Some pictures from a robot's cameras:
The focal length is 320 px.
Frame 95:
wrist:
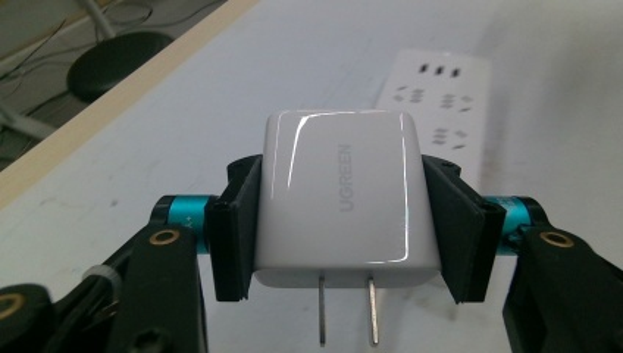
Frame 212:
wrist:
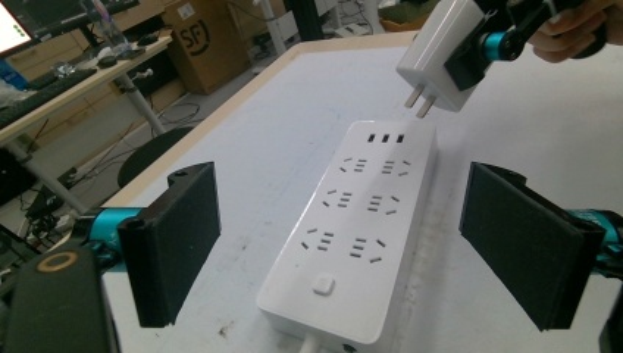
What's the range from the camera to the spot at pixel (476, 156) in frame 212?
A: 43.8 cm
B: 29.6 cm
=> B
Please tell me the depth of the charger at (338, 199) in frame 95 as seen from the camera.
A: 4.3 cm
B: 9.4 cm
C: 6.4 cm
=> B
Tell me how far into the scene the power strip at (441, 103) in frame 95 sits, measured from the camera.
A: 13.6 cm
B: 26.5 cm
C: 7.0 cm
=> B
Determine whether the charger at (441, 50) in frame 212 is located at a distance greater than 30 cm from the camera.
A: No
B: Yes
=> A
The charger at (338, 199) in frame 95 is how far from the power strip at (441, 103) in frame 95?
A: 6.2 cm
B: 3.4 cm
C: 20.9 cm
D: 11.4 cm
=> C
